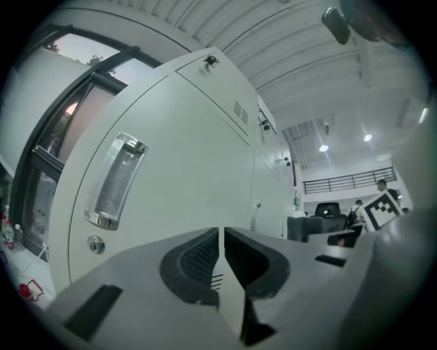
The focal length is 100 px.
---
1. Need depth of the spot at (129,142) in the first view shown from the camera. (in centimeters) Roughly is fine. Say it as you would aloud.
Ten centimetres.
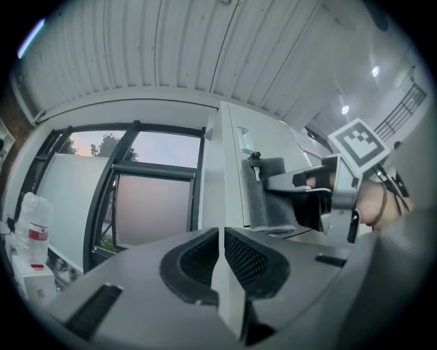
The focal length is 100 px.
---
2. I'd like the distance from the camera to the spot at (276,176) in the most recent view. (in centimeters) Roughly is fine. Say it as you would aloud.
Sixteen centimetres.
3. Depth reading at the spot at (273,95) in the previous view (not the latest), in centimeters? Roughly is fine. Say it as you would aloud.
One hundred twenty-six centimetres.
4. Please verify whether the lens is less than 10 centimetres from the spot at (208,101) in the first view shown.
No.
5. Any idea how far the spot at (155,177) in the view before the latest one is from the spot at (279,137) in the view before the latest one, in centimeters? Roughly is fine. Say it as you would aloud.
Seventy-four centimetres.
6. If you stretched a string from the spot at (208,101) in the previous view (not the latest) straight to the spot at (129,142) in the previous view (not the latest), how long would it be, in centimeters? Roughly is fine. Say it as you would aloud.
Nineteen centimetres.
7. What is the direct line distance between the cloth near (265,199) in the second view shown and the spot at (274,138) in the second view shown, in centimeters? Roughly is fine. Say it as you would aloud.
Twenty-seven centimetres.
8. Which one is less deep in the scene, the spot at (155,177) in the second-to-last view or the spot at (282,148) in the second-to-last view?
The spot at (155,177) in the second-to-last view.
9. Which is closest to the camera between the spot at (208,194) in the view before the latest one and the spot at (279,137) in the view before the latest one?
The spot at (208,194) in the view before the latest one.
